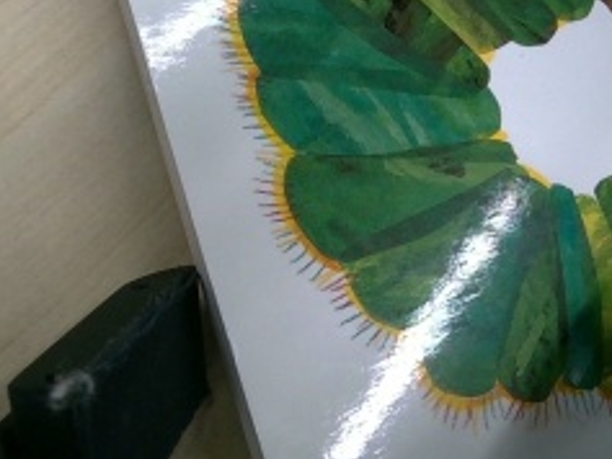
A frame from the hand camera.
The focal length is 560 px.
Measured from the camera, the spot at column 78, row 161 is 0.11 m away.
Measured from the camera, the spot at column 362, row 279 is 0.08 m away.
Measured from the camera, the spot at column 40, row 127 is 0.11 m away.
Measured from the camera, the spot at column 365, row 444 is 0.08 m away.
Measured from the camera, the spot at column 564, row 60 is 0.10 m away.
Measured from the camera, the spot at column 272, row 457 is 0.07 m away.
